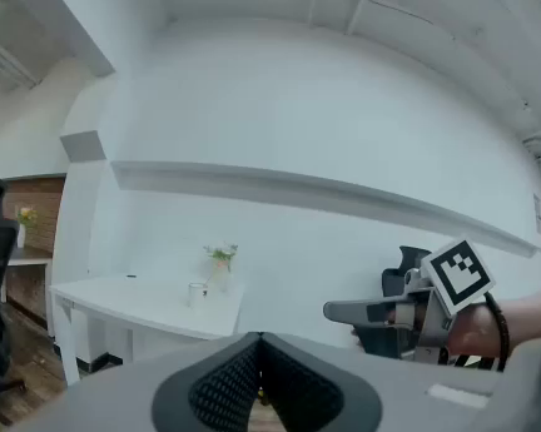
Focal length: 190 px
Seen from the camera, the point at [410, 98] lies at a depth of 124.5 cm.
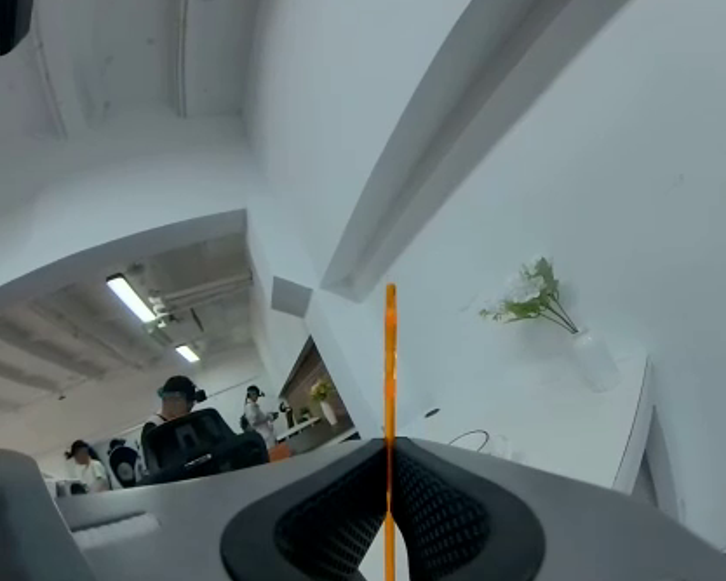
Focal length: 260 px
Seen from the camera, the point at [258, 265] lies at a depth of 156.9 cm.
